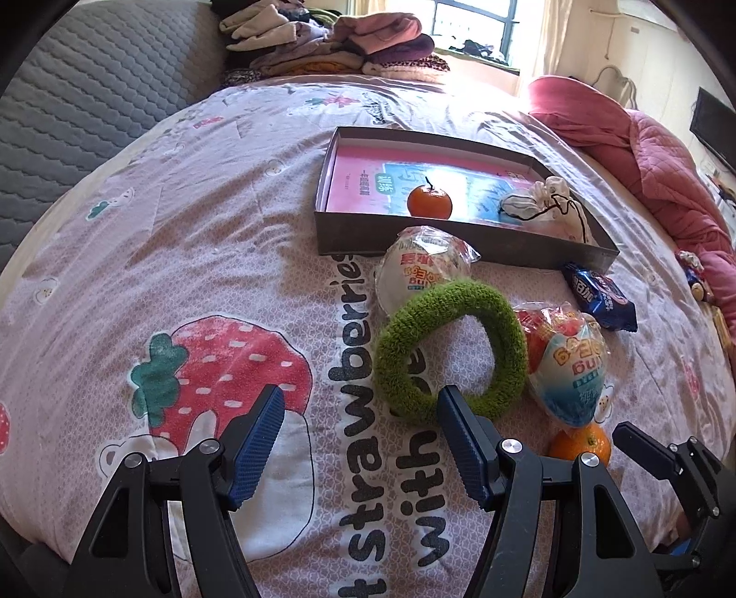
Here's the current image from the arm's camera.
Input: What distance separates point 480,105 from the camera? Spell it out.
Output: sixty-two centimetres
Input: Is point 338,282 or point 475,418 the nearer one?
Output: point 475,418
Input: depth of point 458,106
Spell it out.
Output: fifty-eight centimetres
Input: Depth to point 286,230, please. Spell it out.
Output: twenty-two centimetres
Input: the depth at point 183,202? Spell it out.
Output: twenty-four centimetres
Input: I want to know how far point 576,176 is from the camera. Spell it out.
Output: forty-three centimetres
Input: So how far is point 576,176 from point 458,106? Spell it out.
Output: thirty-four centimetres
